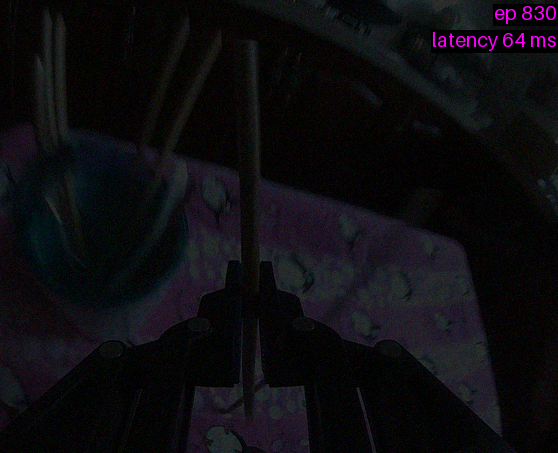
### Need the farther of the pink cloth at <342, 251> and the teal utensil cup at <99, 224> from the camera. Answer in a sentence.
Between the teal utensil cup at <99, 224> and the pink cloth at <342, 251>, the one that lies farther from the camera is the pink cloth.

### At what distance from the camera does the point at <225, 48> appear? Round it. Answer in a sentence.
The range from the camera to the point at <225, 48> is 58 cm.

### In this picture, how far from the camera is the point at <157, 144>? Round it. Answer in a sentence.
The range from the camera to the point at <157, 144> is 75 cm.

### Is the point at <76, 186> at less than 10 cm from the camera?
no

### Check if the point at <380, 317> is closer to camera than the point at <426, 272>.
yes

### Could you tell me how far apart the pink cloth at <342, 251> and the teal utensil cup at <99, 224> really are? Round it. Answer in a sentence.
The pink cloth at <342, 251> and the teal utensil cup at <99, 224> are 31 cm apart.

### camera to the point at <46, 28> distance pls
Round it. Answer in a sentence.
In camera coordinates, the point at <46, 28> has a depth of 9 cm.

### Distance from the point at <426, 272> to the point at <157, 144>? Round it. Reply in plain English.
Straight-line distance, the point at <157, 144> to the point at <426, 272>: 75 cm.

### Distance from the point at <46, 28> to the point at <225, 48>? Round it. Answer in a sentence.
The estimated distance from the point at <46, 28> to the point at <225, 48> is 57 cm.

